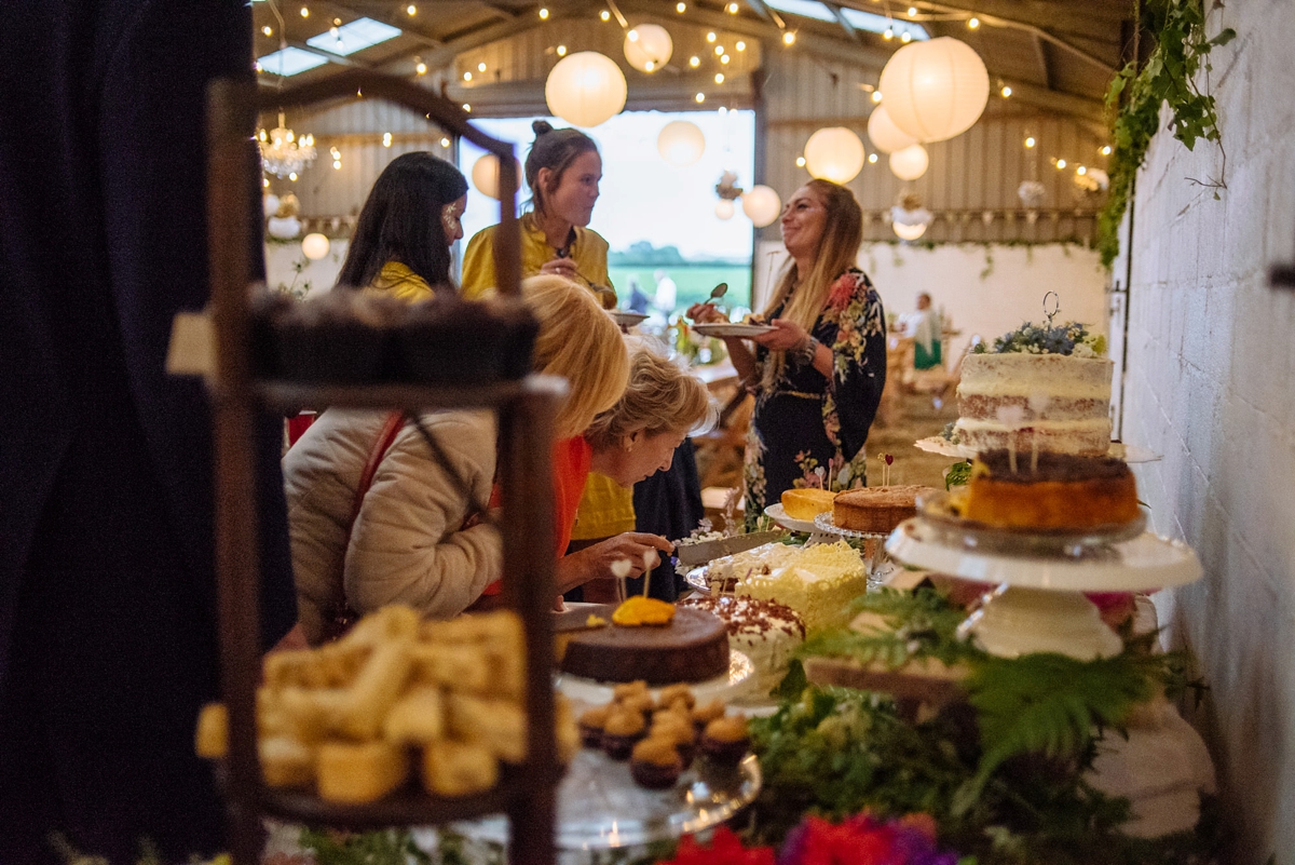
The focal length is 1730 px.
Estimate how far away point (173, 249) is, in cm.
188.7
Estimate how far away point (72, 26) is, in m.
1.94
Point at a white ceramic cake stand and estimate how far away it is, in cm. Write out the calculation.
Pixel: (1044, 581)
Edges: (886, 548), (1199, 577)
Apparent size = sqrt((1199 - 886)**2 + (577 - 548)**2) = 314 px
Physical size ~ 32.9 cm
Distance from the camera = focal length * physical size / apparent size = 1730 * 32.9 / 314 = 181.3 cm
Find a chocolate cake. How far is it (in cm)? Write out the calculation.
Pixel: (1049, 491)
Edges: (957, 496), (1135, 492)
Apparent size = sqrt((1135 - 957)**2 + (496 - 492)**2) = 178 px
Physical size ~ 18.8 cm
Distance from the camera = focal length * physical size / apparent size = 1730 * 18.8 / 178 = 182.7 cm
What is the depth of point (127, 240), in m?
1.89
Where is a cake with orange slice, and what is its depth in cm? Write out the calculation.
Pixel: (650, 645)
Edges: (562, 656), (727, 639)
Apparent size = sqrt((727 - 562)**2 + (656 - 639)**2) = 166 px
Physical size ~ 18.9 cm
Distance from the camera = focal length * physical size / apparent size = 1730 * 18.9 / 166 = 197.0 cm
